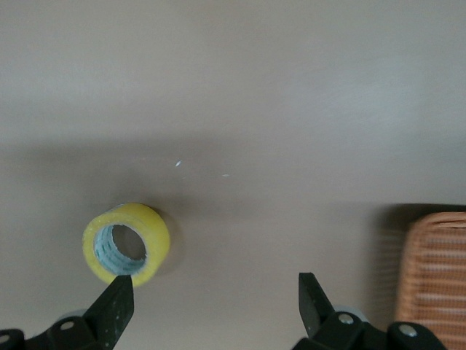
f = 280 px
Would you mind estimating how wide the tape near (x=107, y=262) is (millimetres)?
104 millimetres

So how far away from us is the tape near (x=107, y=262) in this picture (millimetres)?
366 millimetres

